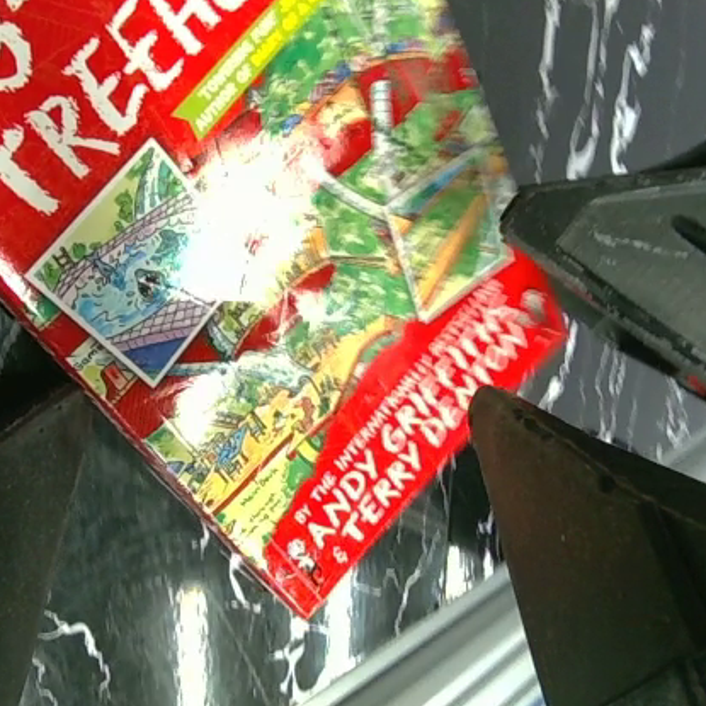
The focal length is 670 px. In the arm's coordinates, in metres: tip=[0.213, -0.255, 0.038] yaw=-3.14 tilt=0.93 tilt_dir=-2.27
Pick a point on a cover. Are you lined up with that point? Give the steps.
Cover: pixel (196, 128)
Spot straight below the gripper: (251, 394)
Gap right in the picture ≈ -0.017 m
Gap up in the picture ≈ 0.060 m
Picture right, in the arm's axes = (cos(yaw), sin(yaw)) = (cos(-3.14), sin(-3.14)) = (-1.000, -0.002)
Picture up, in the arm's axes = (-sin(yaw), cos(yaw)) = (0.002, -1.000)
Move = gap right × picture right + gap up × picture up = -0.017 × (-1.000, -0.002) + 0.060 × (0.002, -1.000) = (0.017, -0.060) m
New position = tip + move = (0.213, -0.255) + (0.017, -0.060) = (0.230, -0.315) m
Distance to move = √(0.017² + (-0.060)²) = 0.062 m
Lined up (within 0.02 m)? 0.062 ≥ 0.02, so no
